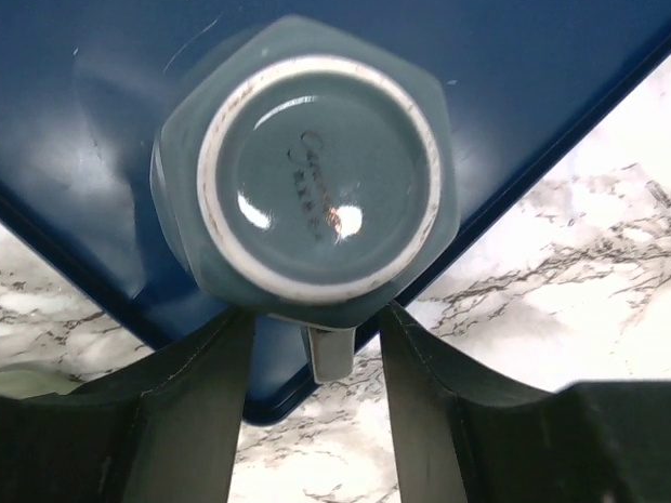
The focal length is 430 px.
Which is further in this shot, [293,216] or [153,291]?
[153,291]

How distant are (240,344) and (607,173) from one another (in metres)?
0.205

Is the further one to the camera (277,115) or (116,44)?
(116,44)

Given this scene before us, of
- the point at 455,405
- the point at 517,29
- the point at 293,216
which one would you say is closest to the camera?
the point at 455,405

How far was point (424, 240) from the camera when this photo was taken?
8.9 cm

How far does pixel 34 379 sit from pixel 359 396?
0.148m

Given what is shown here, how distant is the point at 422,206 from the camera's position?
86mm

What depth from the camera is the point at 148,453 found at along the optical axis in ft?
0.218

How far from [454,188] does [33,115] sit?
0.583 ft

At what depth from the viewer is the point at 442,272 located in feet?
0.674

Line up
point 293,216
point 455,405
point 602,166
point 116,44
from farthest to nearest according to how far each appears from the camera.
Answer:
point 602,166, point 116,44, point 293,216, point 455,405

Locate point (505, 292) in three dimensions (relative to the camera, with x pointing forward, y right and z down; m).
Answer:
(0.222, 0.089, 0.022)

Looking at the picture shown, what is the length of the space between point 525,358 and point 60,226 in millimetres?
237

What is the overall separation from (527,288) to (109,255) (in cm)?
20.4

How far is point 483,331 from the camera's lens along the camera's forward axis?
223mm

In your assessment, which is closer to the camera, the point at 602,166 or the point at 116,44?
the point at 116,44

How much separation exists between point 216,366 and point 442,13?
0.578 feet

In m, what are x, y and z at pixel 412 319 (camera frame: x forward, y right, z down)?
(0.122, 0.022, 0.020)

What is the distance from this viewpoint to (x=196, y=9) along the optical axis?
6.72 inches

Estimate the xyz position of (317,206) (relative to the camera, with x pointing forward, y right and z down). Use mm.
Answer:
(85, -4, -9)

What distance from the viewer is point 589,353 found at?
238 mm

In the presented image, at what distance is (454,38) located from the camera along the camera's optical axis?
19.1cm

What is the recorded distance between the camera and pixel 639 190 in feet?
0.736
